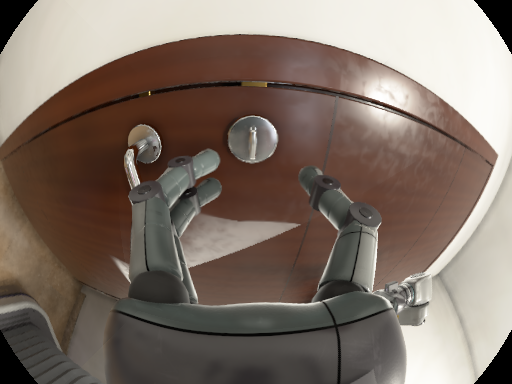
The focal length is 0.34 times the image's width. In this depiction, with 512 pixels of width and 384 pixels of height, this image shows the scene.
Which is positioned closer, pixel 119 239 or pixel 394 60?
pixel 394 60

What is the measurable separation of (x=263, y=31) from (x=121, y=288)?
0.924m

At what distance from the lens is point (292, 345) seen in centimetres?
2.2

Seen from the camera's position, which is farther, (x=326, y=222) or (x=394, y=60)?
(x=326, y=222)

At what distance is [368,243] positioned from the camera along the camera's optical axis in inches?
2.40

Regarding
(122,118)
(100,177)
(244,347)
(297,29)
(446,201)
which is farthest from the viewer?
(446,201)

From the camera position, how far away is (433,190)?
260mm

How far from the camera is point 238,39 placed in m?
0.134

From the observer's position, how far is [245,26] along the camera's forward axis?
0.419 ft

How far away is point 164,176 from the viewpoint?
82 mm

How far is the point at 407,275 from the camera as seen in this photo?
54.7 centimetres

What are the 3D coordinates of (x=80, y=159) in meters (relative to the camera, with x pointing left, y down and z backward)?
(0.319, -0.059, -0.199)

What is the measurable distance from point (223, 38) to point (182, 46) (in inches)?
1.82

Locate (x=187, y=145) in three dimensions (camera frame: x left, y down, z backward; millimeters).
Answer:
(87, -59, -206)

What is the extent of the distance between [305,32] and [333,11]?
52 mm

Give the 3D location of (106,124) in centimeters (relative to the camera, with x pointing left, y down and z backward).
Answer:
(21.8, -9.8, -17.5)

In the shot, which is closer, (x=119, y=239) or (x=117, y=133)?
(x=117, y=133)

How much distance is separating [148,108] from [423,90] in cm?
39.6

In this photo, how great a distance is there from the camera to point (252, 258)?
344 mm

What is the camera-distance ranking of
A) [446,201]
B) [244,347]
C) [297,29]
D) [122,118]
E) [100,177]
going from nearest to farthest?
[244,347], [297,29], [122,118], [100,177], [446,201]

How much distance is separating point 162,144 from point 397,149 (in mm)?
348

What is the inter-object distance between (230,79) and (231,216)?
7.77 inches

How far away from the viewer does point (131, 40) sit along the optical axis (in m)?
0.117
